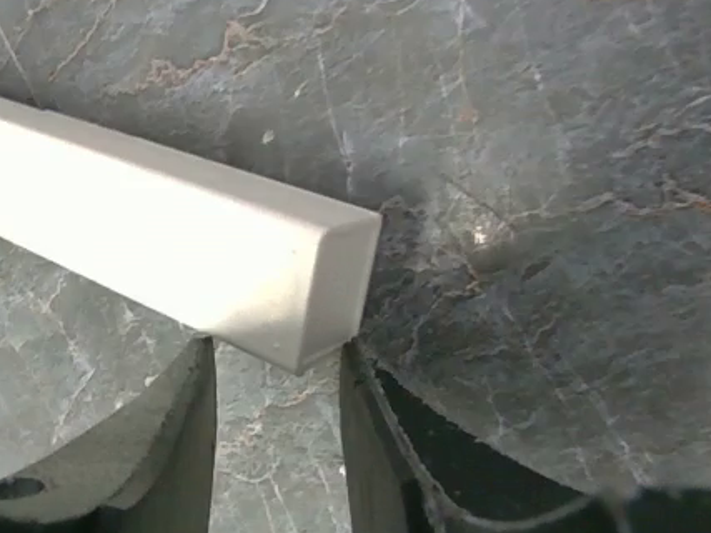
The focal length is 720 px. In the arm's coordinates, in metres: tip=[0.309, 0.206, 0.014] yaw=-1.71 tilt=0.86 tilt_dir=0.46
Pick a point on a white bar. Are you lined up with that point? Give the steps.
White bar: pixel (217, 244)
Spot straight below the gripper: (310, 337)
Error right in the image ≈ -0.003 m
Error up in the image ≈ 0.025 m
Image right, in the arm's axes = (cos(yaw), sin(yaw)) = (cos(-1.71), sin(-1.71)) = (-0.139, -0.990)
Image up, in the arm's axes = (-sin(yaw), cos(yaw)) = (0.990, -0.139)
Move = error right × image right + error up × image up = -0.003 × (-0.139, -0.990) + 0.025 × (0.990, -0.139) = (0.025, -0.001) m
Goal = tip + move = (0.309, 0.206) + (0.025, -0.001) = (0.334, 0.205) m
Distance to move = √(0.025² + (-0.001)²) = 0.025 m
Lined up (within 0.02 m)? 0.025 ≥ 0.02, so no
